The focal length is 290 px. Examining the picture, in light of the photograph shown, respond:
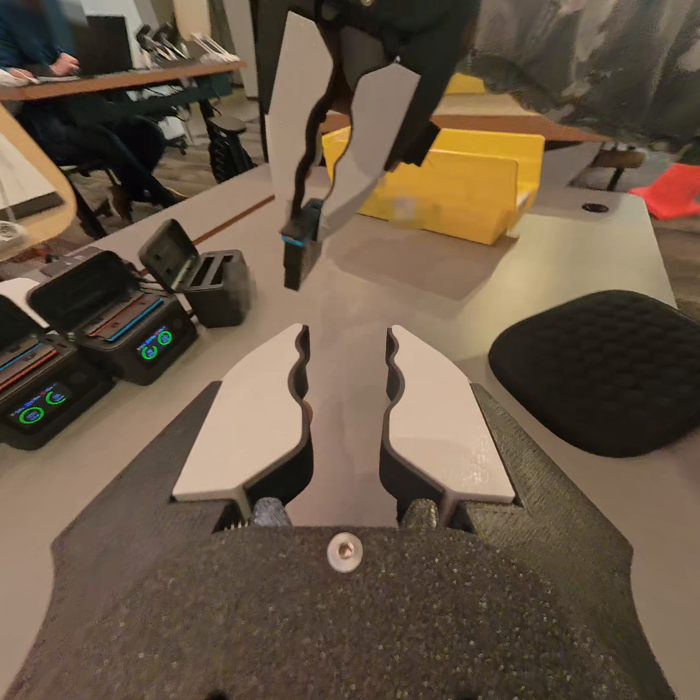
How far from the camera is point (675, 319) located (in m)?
0.25

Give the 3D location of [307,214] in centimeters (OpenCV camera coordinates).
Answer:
(-2.6, -8.3, 18.0)

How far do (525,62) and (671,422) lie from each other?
0.25 metres

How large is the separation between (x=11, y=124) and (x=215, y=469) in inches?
16.37

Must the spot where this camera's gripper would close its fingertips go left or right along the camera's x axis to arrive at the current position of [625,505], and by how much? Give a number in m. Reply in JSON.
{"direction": "right", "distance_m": 0.165}

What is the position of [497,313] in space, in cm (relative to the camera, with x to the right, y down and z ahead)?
(15.1, -3.7, 30.0)

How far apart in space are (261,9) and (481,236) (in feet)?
1.08

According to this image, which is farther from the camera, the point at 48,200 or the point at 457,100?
the point at 457,100

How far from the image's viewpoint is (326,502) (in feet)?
0.61

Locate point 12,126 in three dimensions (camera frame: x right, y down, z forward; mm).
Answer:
(-308, -204, 269)

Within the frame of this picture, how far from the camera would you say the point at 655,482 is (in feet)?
0.60

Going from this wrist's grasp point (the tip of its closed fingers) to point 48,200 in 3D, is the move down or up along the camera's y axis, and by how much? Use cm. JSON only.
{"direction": "up", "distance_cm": 13.4}

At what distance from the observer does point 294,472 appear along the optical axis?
7.1 cm

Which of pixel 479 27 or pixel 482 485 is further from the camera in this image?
pixel 479 27

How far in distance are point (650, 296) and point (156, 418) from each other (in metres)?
0.48

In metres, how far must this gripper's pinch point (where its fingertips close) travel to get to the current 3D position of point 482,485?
0.09

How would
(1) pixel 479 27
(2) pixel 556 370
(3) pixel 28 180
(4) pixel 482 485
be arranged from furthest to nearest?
1. (3) pixel 28 180
2. (2) pixel 556 370
3. (1) pixel 479 27
4. (4) pixel 482 485

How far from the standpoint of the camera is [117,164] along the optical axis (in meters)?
1.83

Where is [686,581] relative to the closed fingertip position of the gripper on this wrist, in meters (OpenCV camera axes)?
(0.173, 0.128, 0.006)

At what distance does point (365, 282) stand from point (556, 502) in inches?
12.27

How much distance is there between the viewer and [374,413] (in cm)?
22.9

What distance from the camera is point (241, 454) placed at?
0.07 m

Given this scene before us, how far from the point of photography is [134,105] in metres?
1.38

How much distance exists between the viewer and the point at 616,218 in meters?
0.42

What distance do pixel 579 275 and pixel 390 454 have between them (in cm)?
38.0

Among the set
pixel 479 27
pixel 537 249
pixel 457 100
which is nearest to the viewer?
pixel 479 27

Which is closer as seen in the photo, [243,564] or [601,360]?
[243,564]
